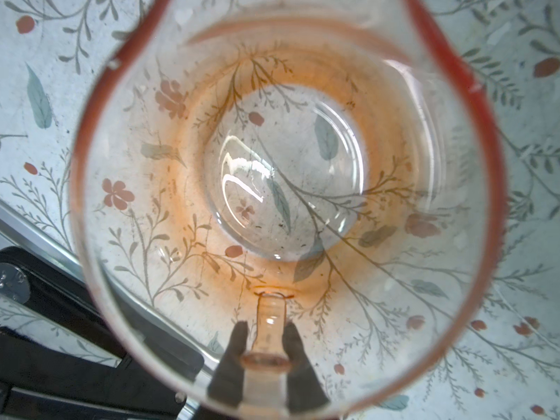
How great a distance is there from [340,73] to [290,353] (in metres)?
0.11

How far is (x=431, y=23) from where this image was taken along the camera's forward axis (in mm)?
106

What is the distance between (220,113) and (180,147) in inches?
1.09

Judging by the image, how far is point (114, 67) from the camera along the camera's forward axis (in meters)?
0.11

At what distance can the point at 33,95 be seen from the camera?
4.70 inches

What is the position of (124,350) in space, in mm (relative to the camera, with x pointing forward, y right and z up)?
(150, -103, -86)

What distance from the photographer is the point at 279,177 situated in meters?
0.13

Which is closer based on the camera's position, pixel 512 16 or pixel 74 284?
pixel 512 16

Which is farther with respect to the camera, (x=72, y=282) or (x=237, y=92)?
(x=72, y=282)

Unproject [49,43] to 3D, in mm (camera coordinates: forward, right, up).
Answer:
(113, -120, 81)

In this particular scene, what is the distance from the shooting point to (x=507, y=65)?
0.11 m

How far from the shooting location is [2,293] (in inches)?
5.63

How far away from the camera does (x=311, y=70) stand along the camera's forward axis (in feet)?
0.37

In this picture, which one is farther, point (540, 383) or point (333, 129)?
point (540, 383)

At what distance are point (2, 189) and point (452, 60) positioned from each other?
0.840 feet

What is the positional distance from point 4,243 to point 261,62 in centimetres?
19.6

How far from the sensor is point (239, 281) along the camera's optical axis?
0.475 feet

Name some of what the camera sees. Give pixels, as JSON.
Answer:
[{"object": "carafe", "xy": [414, 218]}]
